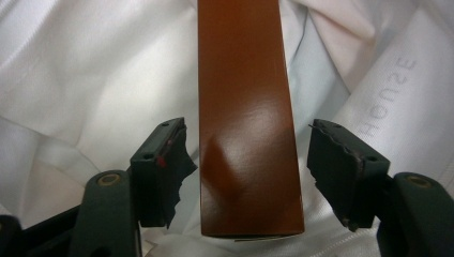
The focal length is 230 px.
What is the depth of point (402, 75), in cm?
13.8
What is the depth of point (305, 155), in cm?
16.5
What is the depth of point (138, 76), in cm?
19.1
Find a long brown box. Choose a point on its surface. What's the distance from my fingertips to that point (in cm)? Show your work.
Where the fingertips would meet: at (246, 144), depth: about 11.4 cm
Long brown box: at (250, 176), depth: about 11.2 cm
Ahead = object depth - fingertip depth = 11.2 - 11.4 = -0.2 cm
Right of the fingertips: about 0.1 cm
Down from the fingertips: about 1.5 cm
Straight-line distance = sqrt(ahead^2 + right^2 + down^2) = sqrt((-0.2)^2 + 0.1^2 + 1.5^2) = 1.5 cm
